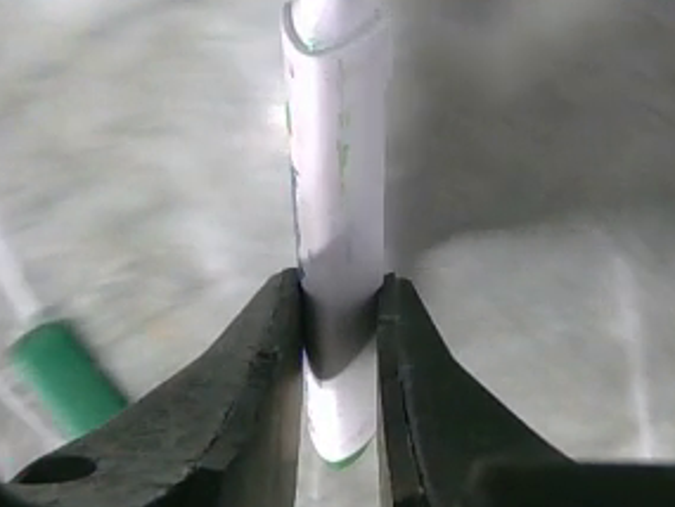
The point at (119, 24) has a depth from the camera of six inches.
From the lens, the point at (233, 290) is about seven inches away.
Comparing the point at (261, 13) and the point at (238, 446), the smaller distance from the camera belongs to the point at (238, 446).
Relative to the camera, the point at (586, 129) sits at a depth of five inches.
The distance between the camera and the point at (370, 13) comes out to four inches.
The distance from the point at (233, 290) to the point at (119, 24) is two inches.
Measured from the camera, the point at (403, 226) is six inches away.
